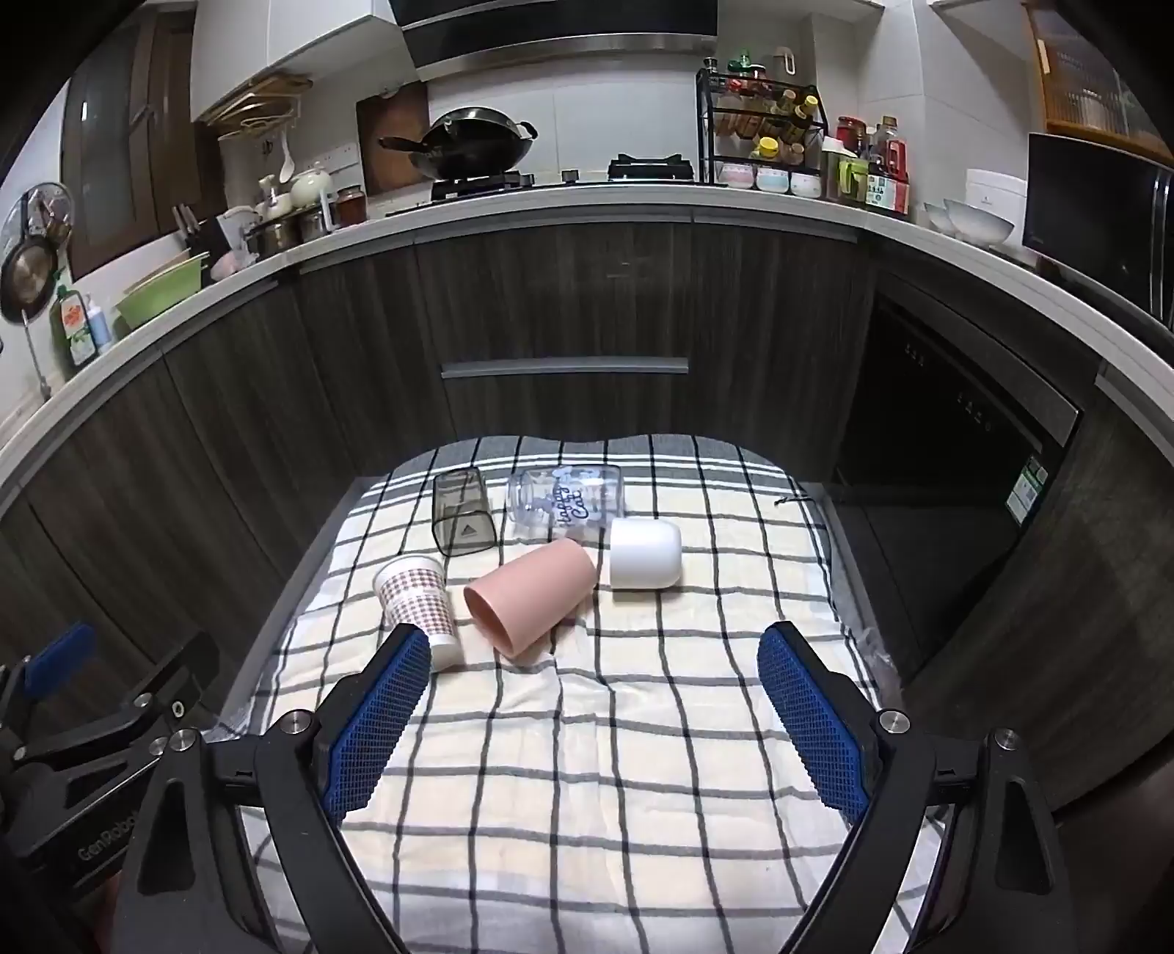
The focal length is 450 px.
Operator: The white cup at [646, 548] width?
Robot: Approximately 2.5 inches
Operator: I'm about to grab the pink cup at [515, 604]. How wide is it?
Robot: Approximately 2.6 inches
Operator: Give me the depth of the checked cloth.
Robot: Approximately 11.2 inches
